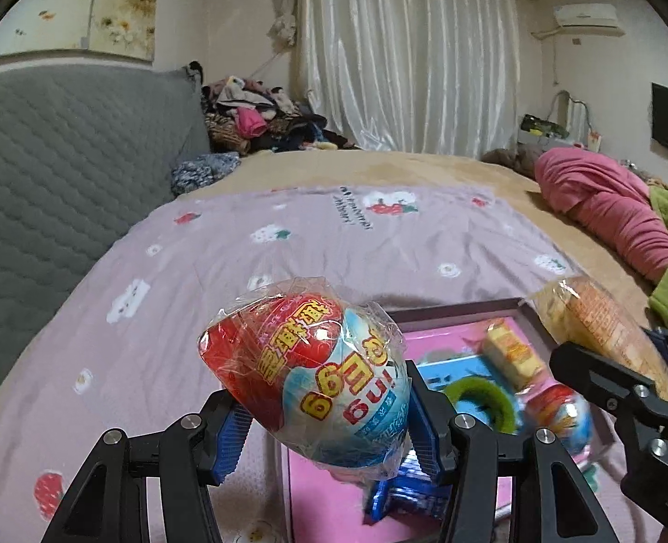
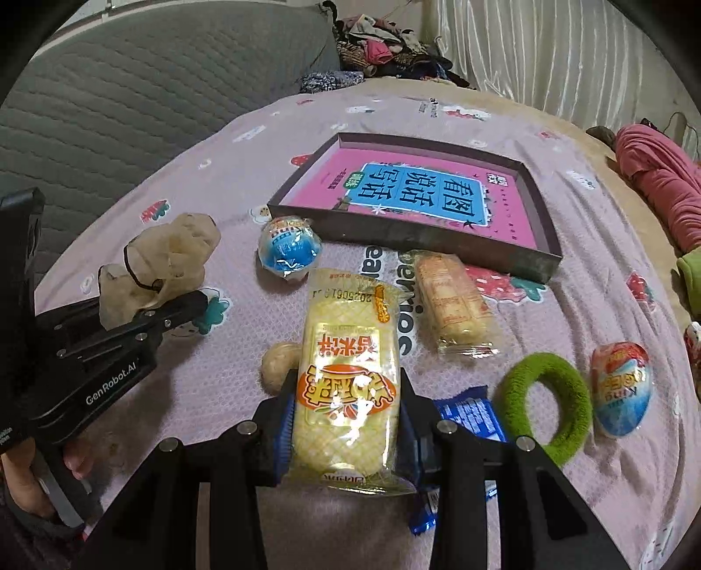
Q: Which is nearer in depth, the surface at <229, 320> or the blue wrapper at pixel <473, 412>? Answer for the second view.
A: The blue wrapper at pixel <473, 412>, it seems.
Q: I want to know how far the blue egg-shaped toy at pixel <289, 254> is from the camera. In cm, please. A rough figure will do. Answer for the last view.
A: Somewhere near 20 cm.
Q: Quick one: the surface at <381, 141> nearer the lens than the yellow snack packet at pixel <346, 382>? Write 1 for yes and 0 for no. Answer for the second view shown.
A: 0
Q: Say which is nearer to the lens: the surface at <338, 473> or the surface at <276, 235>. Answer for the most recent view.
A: the surface at <338, 473>
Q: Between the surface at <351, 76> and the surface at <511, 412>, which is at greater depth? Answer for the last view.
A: Probably the surface at <351, 76>.
